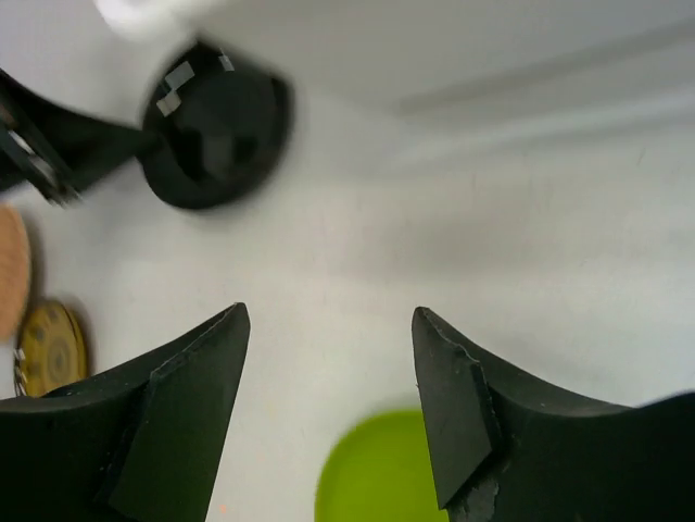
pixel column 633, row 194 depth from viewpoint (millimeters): 207
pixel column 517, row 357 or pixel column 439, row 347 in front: pixel column 439, row 347
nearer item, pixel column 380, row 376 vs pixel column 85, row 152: pixel column 380, row 376
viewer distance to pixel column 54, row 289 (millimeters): 500
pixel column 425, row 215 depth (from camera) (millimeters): 264
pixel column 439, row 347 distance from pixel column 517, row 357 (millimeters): 142
